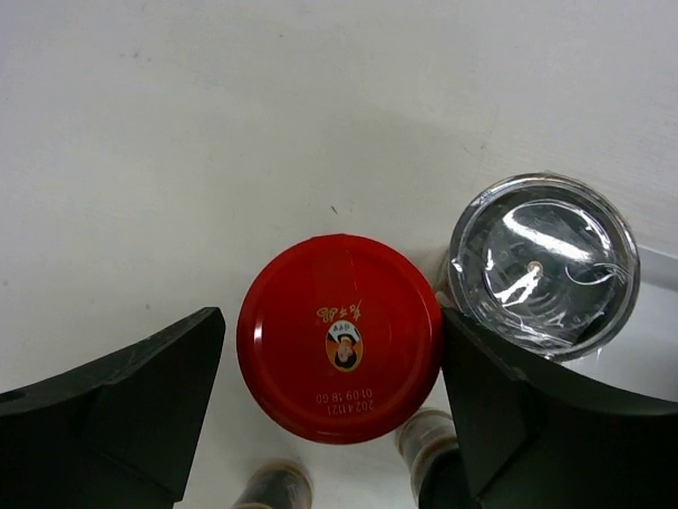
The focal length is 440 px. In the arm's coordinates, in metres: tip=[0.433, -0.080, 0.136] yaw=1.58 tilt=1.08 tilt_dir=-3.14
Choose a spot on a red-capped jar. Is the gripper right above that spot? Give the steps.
Red-capped jar: pixel (339, 336)
Going straight down, the gripper lands at: (328, 317)
Offset right in the image ~ 0.004 m
Offset up in the image ~ -0.007 m
Image right, in the arm's axes = (cos(yaw), sin(yaw)) = (cos(1.58), sin(1.58)) = (-0.009, 1.000)
Image up, in the arm's axes = (-sin(yaw), cos(yaw)) = (-1.000, -0.009)
Move = offset right * image right + offset up * image up = 0.004 * (-0.009, 1.000) + (-0.007) * (-1.000, -0.009) = (0.007, 0.004) m
Goal = tip + move = (0.433, -0.080) + (0.007, 0.004) = (0.440, -0.076) m
Length of the move = sqrt(0.007**2 + 0.004**2) = 0.008 m
Lined up (within 0.02 m)? 0.008 < 0.02, so yes
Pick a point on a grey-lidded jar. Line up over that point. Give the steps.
Grey-lidded jar: pixel (544, 263)
Going straight down, the gripper lands at: (328, 317)
Offset right in the image ~ 0.070 m
Offset up in the image ~ 0.016 m
Image right, in the arm's axes = (cos(yaw), sin(yaw)) = (cos(1.58), sin(1.58)) = (-0.009, 1.000)
Image up, in the arm's axes = (-sin(yaw), cos(yaw)) = (-1.000, -0.009)
Move = offset right * image right + offset up * image up = 0.070 * (-0.009, 1.000) + 0.016 * (-1.000, -0.009) = (-0.017, 0.070) m
Goal = tip + move = (0.433, -0.080) + (-0.017, 0.070) = (0.416, -0.010) m
Length of the move = sqrt((-0.017)**2 + 0.070**2) = 0.072 m
Lined up before moving (within 0.02 m)? 0.072 >= 0.02, so no
